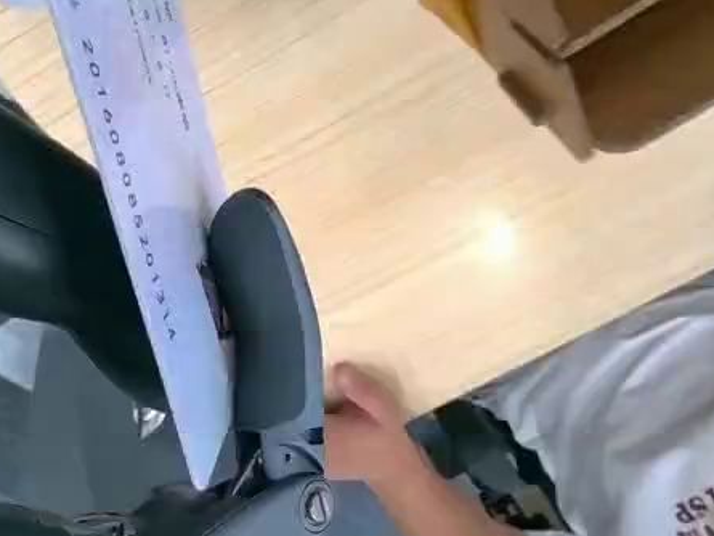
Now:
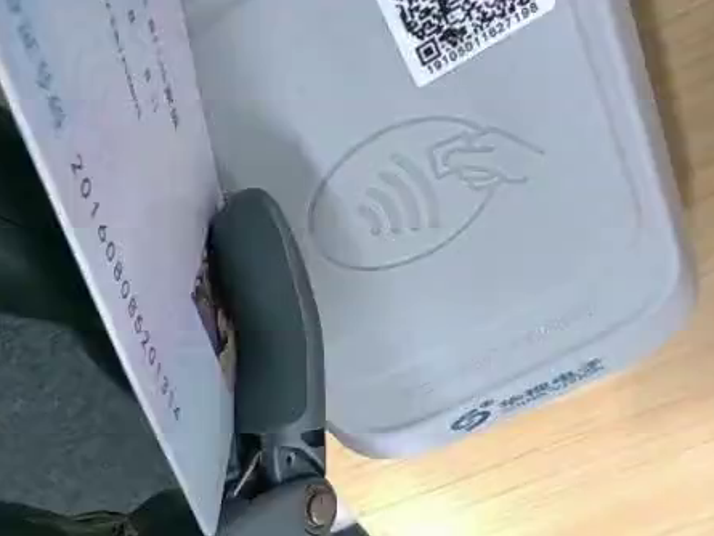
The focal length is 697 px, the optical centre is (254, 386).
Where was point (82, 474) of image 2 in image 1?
out of view
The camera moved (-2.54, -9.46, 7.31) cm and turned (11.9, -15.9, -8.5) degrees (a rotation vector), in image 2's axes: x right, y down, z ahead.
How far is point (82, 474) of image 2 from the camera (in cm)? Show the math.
Match in image 1: out of view, so can't triangulate
Depth ≈ 140.5 cm
